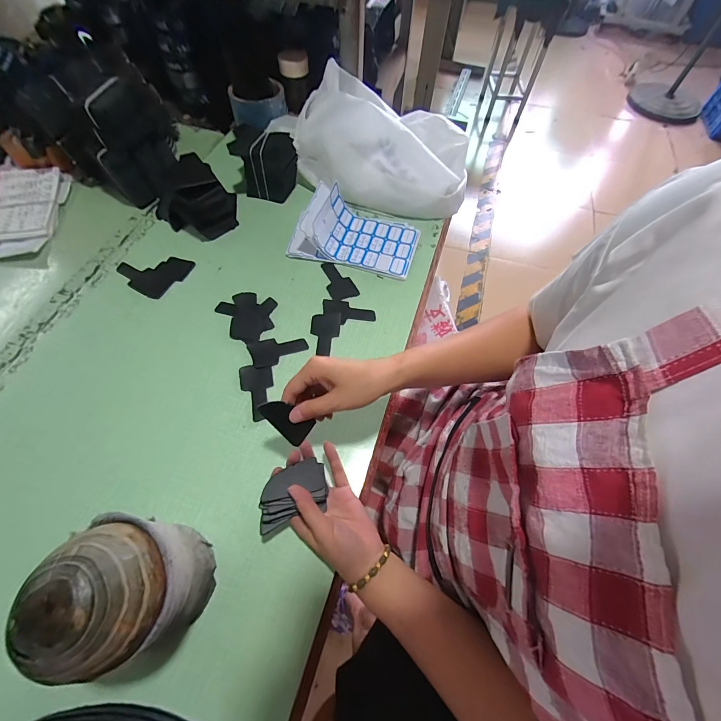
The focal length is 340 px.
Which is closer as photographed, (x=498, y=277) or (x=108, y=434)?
(x=108, y=434)

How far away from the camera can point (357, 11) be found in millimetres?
535

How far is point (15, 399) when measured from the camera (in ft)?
1.48

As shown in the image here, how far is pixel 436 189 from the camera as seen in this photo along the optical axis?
61.2 centimetres

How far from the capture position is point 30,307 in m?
0.53

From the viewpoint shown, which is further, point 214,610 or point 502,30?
point 502,30

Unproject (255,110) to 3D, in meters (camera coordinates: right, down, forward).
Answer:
(-0.200, -0.475, 0.648)

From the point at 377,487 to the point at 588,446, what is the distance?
0.44 metres

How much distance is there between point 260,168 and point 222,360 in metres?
0.36

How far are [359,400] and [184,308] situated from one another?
0.35 metres

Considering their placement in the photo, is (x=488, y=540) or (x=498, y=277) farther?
(x=498, y=277)

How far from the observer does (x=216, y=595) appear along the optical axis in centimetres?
36.4

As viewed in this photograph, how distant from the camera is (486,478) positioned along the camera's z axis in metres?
0.32

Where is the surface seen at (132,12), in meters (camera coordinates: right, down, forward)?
(-0.486, -0.740, 0.726)

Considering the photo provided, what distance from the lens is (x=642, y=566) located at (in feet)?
0.55

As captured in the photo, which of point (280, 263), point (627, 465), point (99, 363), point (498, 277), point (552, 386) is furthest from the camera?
point (498, 277)

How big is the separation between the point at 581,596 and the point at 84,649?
1.015ft

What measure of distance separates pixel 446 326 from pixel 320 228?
1.607 ft

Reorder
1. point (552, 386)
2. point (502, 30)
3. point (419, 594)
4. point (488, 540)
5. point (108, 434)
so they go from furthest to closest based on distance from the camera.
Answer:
1. point (502, 30)
2. point (108, 434)
3. point (419, 594)
4. point (488, 540)
5. point (552, 386)

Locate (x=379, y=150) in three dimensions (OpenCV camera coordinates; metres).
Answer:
(0.032, -0.360, 0.587)

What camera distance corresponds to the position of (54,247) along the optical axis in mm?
582

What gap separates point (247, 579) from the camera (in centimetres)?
37.4

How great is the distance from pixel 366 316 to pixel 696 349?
0.41 m
